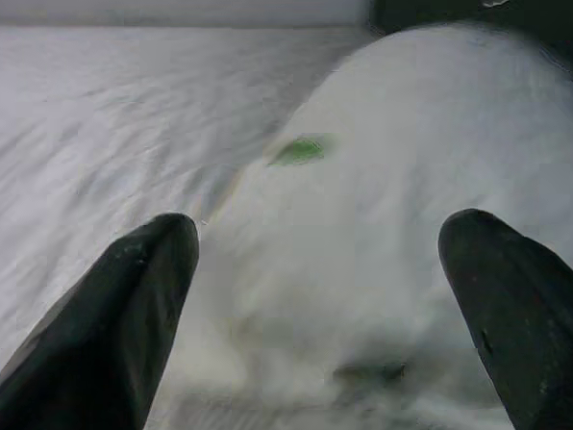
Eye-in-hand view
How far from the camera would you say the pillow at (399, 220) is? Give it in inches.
9.8in
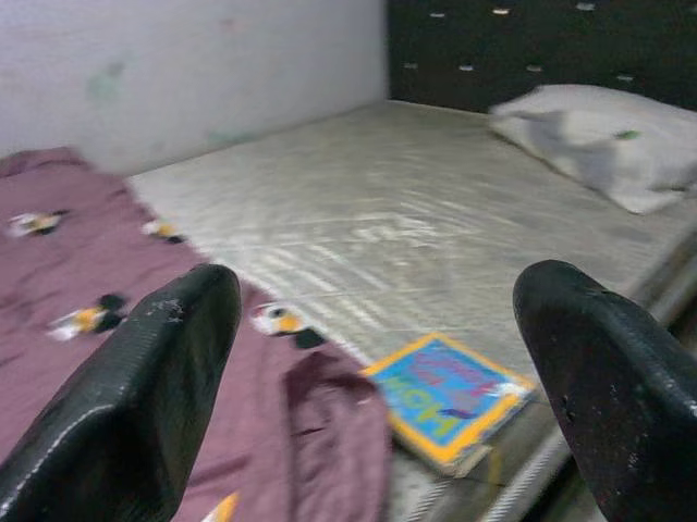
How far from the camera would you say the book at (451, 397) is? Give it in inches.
20.9in
